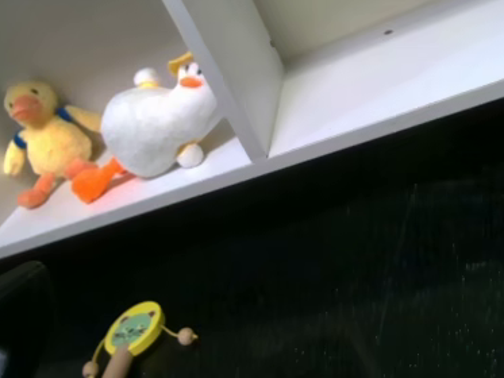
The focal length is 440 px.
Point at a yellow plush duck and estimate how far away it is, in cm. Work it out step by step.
Pixel: (52, 141)
Opposite edges: (50, 194), (52, 90)
Size in the image = √((52 - 50)² + (194 - 90)²) = 104 px
True size ≈ 11.2 cm
Distance = focal length · true size / size in the image = 440 · 11.2 / 104 = 47.4 cm
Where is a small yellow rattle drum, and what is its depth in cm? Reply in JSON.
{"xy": [138, 326], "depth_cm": 35.1}
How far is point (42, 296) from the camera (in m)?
0.089
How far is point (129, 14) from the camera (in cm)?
45.3
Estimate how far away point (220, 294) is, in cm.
35.5
